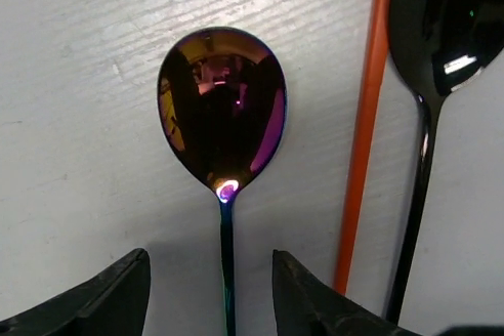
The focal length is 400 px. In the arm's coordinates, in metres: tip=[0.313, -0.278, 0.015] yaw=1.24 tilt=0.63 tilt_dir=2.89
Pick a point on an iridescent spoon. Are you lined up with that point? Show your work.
Iridescent spoon: pixel (224, 103)
Where the gripper would land, going straight down: (210, 256)
Error right in the image ≈ 0.006 m
Error up in the image ≈ 0.056 m
Image right, in the arm's axes = (cos(yaw), sin(yaw)) = (cos(1.24), sin(1.24)) = (0.325, 0.946)
Image up, in the arm's axes = (-sin(yaw), cos(yaw)) = (-0.946, 0.325)
Move = error right × image right + error up × image up = 0.006 × (0.325, 0.946) + 0.056 × (-0.946, 0.325) = (-0.051, 0.024) m
Target = tip + move = (0.313, -0.278) + (-0.051, 0.024) = (0.262, -0.254) m
Length of the move = √((-0.051)² + 0.024²) = 0.056 m
Lined up (within 0.02 m)? 0.056 ≥ 0.02, so no
